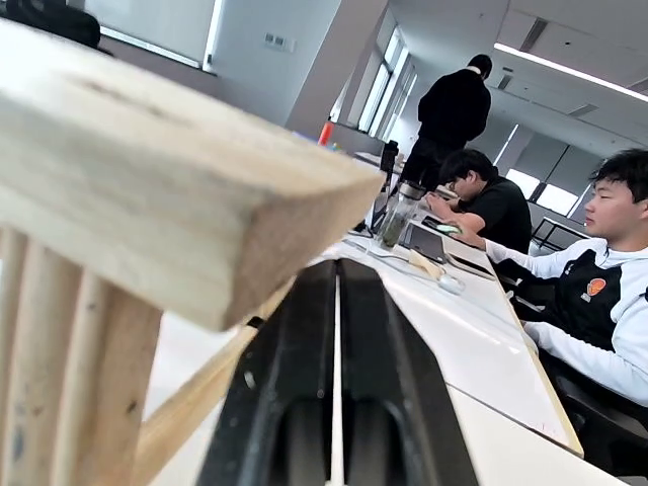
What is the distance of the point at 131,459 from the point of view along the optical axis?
3.35 inches

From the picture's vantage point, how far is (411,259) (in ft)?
2.668

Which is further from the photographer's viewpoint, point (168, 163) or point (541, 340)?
point (541, 340)

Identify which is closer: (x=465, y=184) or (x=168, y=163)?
(x=168, y=163)

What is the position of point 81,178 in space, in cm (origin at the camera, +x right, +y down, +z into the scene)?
(-3.9, -1.2, 4.8)

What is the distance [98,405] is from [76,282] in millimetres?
29

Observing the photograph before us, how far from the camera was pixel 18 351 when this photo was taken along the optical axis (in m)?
0.062

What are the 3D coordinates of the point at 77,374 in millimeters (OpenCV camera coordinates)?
(-53, 24, 64)

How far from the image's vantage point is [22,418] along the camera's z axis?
6.4 cm

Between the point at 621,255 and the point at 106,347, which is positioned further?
the point at 621,255

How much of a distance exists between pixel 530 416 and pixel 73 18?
2035 millimetres

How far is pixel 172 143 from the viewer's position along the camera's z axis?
5.2 centimetres

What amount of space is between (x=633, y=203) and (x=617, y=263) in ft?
0.570

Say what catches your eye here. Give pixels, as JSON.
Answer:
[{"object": "ceiling strip light", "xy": [565, 69]}]

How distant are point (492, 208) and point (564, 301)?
1.742 ft

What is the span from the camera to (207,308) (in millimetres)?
51

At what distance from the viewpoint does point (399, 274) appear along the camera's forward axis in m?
0.709

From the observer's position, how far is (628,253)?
2.793 feet
